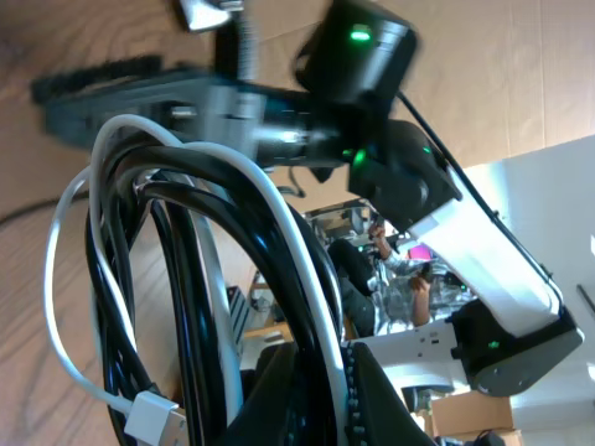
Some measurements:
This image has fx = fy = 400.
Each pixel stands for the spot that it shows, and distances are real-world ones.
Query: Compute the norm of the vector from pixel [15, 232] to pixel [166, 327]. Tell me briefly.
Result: Looks like 22.8 centimetres.
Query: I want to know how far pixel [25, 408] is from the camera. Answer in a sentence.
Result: Pixel [25, 408] sits about 35.8 centimetres away.
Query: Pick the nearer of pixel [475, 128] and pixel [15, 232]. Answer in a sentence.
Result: Pixel [15, 232] is the nearer one.
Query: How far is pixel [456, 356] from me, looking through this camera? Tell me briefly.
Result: Approximately 42.0 centimetres.
